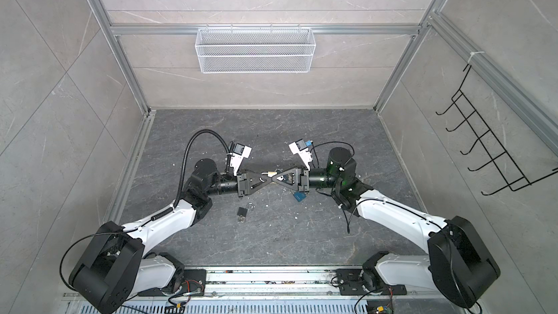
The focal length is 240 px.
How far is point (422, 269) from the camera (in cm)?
50.2
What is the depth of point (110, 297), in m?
0.403
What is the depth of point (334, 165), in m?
0.633
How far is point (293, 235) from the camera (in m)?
0.847
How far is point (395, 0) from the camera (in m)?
0.876
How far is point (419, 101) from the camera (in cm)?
99.6
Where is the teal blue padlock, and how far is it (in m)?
(299, 196), 0.919 m
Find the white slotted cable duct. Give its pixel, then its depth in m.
(129, 309), 0.710 m
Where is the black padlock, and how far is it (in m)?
(242, 212), 0.891 m
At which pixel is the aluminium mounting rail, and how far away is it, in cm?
(262, 282), 76.4 cm
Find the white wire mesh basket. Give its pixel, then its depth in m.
(214, 55), 0.956 m
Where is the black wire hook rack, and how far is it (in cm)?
(486, 146), 69.8 cm
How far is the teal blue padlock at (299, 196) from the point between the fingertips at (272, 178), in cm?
25.6
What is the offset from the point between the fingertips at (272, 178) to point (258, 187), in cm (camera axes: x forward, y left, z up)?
-2.0, 4.1, -2.3
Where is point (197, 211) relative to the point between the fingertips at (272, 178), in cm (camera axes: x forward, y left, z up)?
-10.4, 19.8, -6.3
